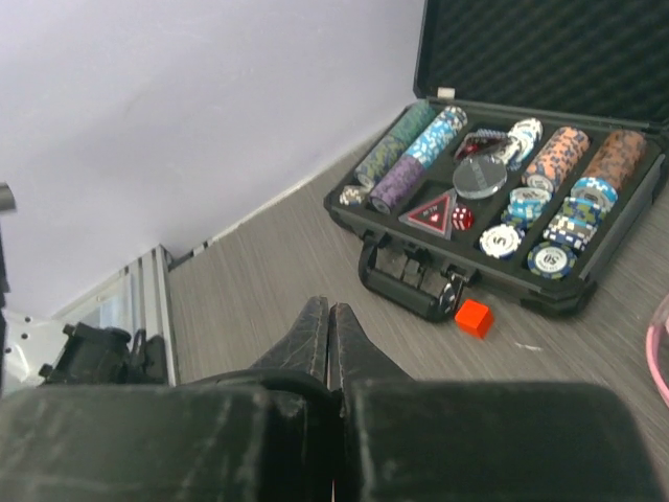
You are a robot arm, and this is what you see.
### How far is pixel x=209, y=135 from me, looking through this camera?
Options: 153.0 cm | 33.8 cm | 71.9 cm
71.9 cm

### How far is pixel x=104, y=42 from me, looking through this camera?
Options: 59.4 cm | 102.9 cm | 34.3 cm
59.4 cm

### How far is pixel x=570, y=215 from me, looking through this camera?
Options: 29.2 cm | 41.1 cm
41.1 cm

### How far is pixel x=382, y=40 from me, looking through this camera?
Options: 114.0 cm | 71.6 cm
71.6 cm

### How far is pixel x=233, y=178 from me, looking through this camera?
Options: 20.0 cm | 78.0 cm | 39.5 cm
78.0 cm

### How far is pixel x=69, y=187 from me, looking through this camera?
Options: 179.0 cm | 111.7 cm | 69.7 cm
69.7 cm

